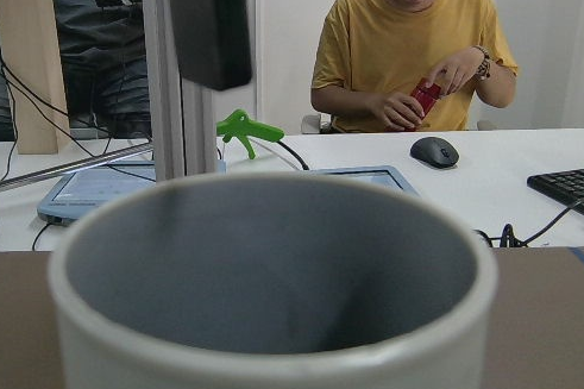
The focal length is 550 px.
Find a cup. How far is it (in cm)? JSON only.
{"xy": [288, 297], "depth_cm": 14.5}
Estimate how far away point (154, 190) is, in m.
0.140
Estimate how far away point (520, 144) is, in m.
1.162
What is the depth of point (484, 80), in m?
1.405
